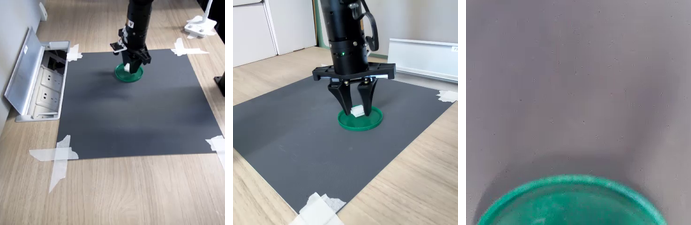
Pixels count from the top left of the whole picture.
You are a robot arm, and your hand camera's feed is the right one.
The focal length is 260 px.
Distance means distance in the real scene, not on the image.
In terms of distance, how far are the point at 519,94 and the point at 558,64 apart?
0.75 inches

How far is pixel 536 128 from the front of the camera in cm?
9.2

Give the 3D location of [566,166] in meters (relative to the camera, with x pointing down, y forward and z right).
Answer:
(0.019, 0.090, -0.004)

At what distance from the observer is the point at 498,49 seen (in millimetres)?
97

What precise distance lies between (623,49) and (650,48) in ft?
0.04

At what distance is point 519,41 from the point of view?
0.323 ft

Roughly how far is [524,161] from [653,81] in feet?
0.20

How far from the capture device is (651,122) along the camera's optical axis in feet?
0.32

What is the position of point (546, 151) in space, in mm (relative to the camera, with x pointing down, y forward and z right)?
(14, 90, -12)

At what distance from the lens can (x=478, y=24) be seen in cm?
9.9

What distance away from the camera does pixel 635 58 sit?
0.10 m

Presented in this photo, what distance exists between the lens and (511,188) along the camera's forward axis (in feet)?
0.28

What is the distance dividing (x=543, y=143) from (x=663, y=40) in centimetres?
7.1

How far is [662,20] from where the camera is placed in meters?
0.11

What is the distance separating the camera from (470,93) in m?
0.09

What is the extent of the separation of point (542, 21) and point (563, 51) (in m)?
0.02

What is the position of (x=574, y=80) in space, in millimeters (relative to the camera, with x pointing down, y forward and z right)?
(-12, 97, -2)

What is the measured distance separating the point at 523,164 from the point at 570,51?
4.8 cm

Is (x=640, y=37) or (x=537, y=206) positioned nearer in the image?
(x=537, y=206)

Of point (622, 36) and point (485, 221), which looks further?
point (622, 36)

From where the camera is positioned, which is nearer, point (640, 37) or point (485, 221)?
point (485, 221)
